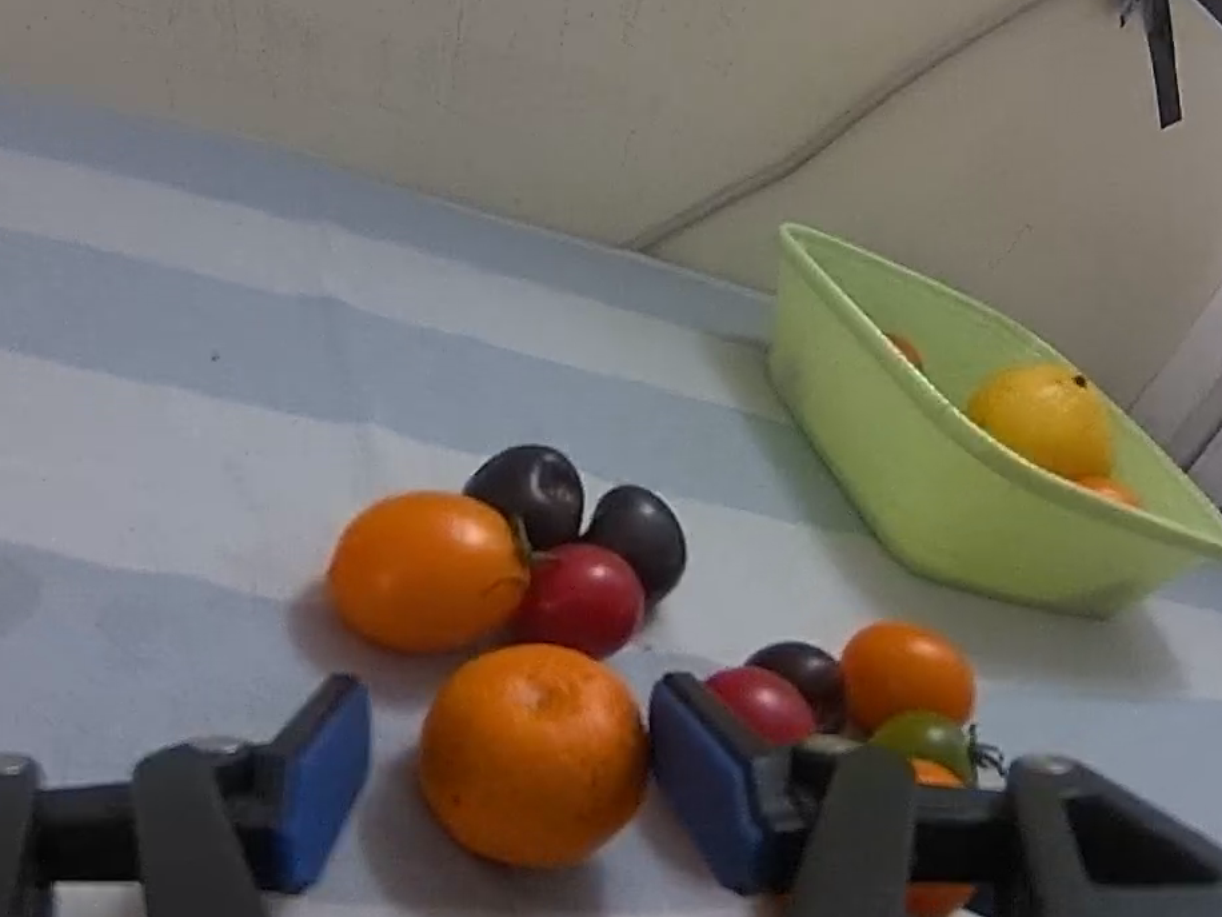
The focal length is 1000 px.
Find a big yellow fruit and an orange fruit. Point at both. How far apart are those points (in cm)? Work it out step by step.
Big yellow fruit: at (1045, 414), depth: about 33.5 cm
Orange fruit: at (534, 746), depth: about 14.7 cm
Gap across the image: about 20.3 cm
Depth gap = 33.5 - 14.7 = 18.8 cm
Distance = sqrt(gap across the image^2 + depth gap^2) = sqrt(20.3^2 + 18.8^2) = 27.7 cm
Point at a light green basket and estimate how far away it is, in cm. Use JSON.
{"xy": [949, 498], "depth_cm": 27.5}
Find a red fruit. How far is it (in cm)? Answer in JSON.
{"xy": [584, 601], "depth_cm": 19.0}
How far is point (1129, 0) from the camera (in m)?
0.400
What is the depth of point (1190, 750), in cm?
28.3
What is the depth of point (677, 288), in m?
0.419
